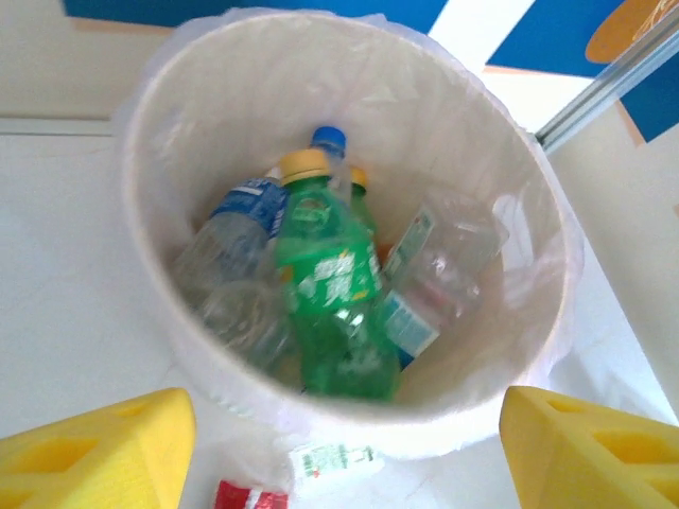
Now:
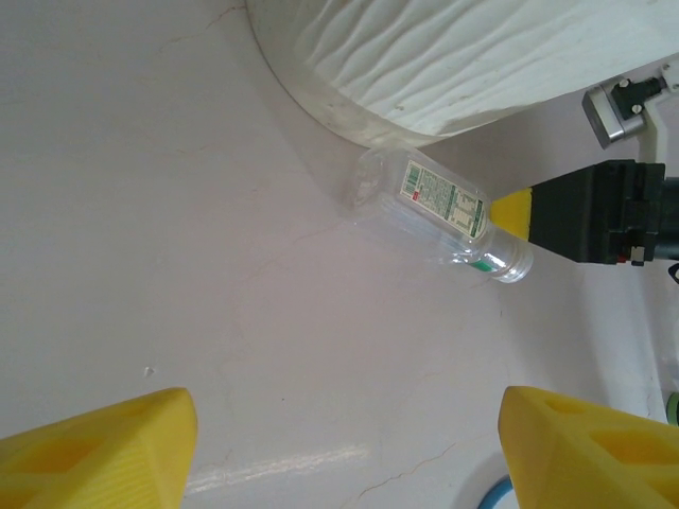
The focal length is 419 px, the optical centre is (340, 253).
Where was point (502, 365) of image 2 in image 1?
out of view
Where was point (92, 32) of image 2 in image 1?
hidden
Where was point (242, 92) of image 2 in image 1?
hidden
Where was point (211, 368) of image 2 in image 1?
out of view
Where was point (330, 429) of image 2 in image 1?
out of view
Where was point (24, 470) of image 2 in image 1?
on the gripper
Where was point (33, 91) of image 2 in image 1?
hidden
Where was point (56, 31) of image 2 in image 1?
hidden
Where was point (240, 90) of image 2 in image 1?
hidden
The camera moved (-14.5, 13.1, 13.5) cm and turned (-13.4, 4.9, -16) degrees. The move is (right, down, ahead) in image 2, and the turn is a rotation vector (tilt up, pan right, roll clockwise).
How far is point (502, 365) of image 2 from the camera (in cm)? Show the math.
Match in image 1: out of view, so can't triangulate
Depth by eye ≈ 37.9 cm
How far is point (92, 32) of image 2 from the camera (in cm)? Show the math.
Match in image 1: hidden, so can't triangulate
Depth by eye ≈ 24.5 cm
